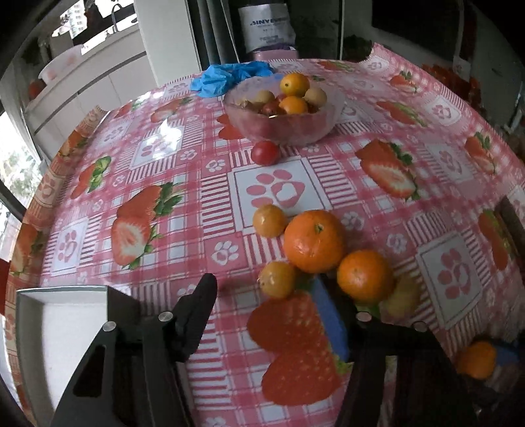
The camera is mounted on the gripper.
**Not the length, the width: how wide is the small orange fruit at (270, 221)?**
The width across the small orange fruit at (270, 221) works out to 0.9 inches.

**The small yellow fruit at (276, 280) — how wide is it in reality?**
A gripper closing on the small yellow fruit at (276, 280) needs an opening of about 0.8 inches.

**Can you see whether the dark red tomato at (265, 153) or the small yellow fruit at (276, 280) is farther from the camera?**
Between the dark red tomato at (265, 153) and the small yellow fruit at (276, 280), the object deeper in the scene is the dark red tomato.

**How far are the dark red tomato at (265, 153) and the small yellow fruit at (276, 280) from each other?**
distance from the dark red tomato at (265, 153) to the small yellow fruit at (276, 280) is roughly 4.4 inches

